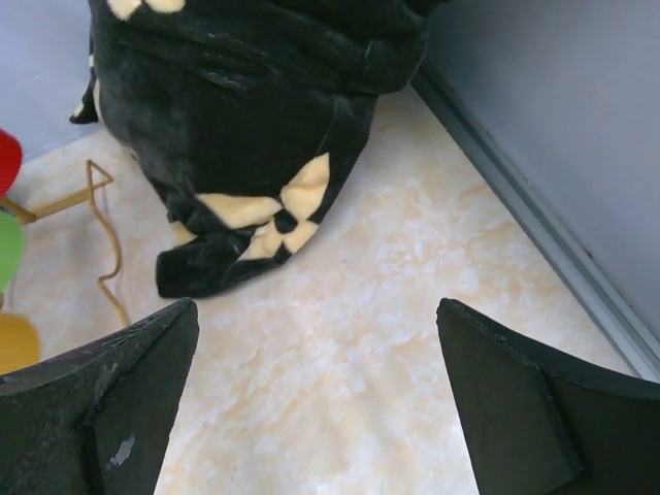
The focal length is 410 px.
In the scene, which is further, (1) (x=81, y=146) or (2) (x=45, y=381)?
(1) (x=81, y=146)

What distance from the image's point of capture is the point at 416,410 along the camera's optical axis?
0.34 m

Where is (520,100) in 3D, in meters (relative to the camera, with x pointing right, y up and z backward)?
(0.187, 0.147, -0.393)

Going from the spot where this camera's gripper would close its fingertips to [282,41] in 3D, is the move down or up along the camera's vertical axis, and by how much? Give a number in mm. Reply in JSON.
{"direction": "up", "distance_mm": 164}

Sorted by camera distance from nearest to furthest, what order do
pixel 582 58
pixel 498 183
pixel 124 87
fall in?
pixel 582 58, pixel 124 87, pixel 498 183

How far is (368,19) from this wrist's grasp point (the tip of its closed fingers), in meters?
0.21

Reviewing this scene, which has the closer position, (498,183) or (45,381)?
(45,381)

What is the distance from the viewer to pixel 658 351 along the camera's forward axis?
0.33 meters

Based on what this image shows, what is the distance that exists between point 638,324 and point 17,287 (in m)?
0.64

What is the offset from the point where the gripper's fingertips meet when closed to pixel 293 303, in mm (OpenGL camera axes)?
(-32, -32, -252)

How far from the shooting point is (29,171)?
0.55m

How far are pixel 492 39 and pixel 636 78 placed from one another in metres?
0.16

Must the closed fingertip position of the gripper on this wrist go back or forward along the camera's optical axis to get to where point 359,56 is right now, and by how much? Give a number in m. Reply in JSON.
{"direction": "forward", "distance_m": 0.137}

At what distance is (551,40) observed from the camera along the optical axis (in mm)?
327

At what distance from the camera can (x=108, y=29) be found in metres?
0.31

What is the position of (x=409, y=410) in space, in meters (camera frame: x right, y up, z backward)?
(0.068, -0.136, -0.341)

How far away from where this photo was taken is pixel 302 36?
275mm

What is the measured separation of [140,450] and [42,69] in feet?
1.85

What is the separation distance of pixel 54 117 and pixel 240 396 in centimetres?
45.8

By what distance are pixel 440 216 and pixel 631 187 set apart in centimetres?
16.0

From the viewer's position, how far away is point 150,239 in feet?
1.52

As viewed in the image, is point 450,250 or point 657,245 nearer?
point 657,245

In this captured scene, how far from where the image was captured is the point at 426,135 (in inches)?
18.19

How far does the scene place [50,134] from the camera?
554 millimetres

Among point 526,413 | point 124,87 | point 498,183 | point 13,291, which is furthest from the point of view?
point 13,291

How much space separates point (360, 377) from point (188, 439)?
0.17 m

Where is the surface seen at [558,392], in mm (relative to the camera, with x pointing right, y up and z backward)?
(43, -26, -75)
